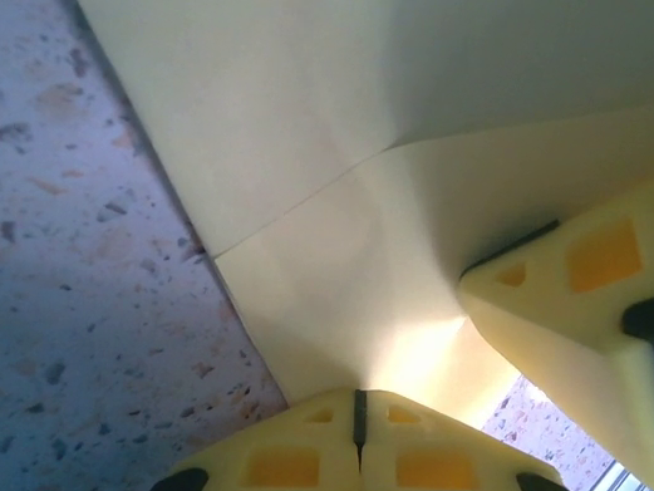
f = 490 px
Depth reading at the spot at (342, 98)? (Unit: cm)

7.2 centimeters

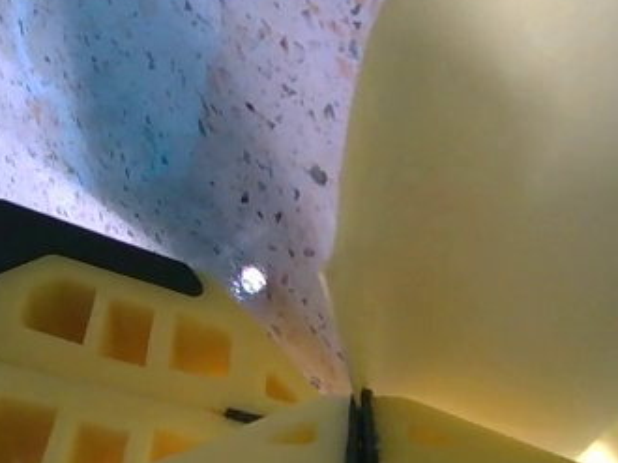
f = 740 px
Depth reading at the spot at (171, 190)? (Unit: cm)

15.5 centimeters

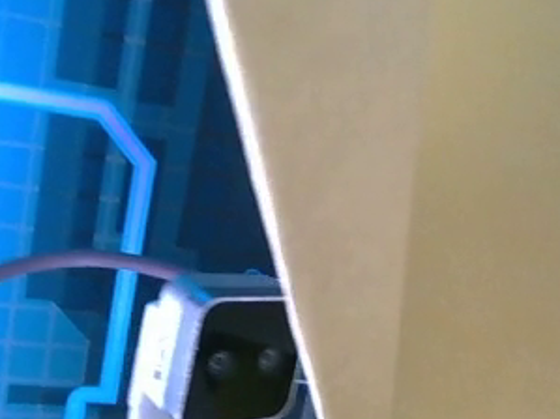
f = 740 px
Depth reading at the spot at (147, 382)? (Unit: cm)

22.7 centimeters

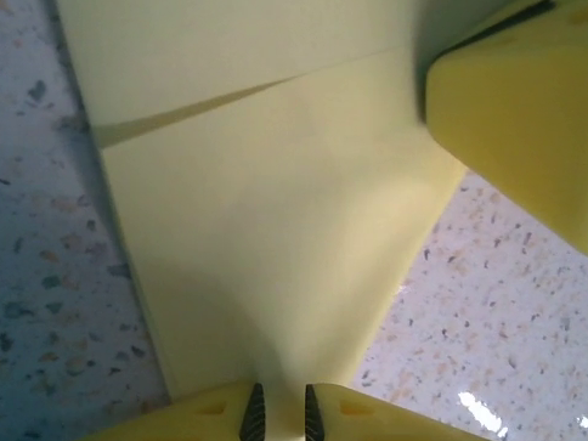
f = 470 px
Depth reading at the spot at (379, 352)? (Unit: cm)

10.9 centimeters

